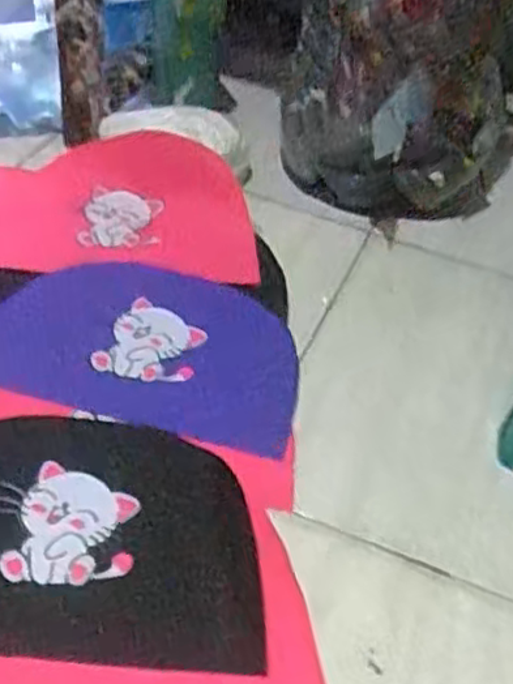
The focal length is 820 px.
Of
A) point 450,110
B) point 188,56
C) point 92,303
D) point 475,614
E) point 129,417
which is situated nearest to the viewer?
point 475,614

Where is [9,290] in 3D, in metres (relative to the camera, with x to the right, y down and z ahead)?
(-0.237, -0.050, 0.775)

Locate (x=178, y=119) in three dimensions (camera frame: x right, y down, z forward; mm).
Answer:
(-89, -252, 926)

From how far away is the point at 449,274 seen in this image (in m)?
0.885

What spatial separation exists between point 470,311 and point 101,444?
40.0cm

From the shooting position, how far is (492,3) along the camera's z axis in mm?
771

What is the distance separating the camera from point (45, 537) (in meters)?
0.572

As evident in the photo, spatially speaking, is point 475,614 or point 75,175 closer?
point 475,614

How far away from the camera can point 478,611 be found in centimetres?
56.8

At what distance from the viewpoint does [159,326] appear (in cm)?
75.5

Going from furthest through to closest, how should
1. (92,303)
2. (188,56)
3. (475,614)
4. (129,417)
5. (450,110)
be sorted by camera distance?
1. (188,56)
2. (450,110)
3. (92,303)
4. (129,417)
5. (475,614)

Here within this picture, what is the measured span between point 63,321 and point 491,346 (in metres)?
0.398

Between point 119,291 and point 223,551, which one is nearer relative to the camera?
point 223,551

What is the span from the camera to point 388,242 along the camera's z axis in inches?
35.99

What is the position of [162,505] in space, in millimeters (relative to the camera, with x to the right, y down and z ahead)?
(-70, 122, 602)

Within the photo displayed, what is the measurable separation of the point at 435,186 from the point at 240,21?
34.4cm

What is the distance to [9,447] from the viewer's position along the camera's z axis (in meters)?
0.627

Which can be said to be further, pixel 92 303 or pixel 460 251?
pixel 460 251

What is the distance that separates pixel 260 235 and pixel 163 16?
0.355 meters

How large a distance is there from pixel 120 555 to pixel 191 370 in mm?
200

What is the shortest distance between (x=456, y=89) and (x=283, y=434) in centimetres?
39.8

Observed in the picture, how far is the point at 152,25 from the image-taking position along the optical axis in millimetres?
1055

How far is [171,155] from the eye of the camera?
890 mm
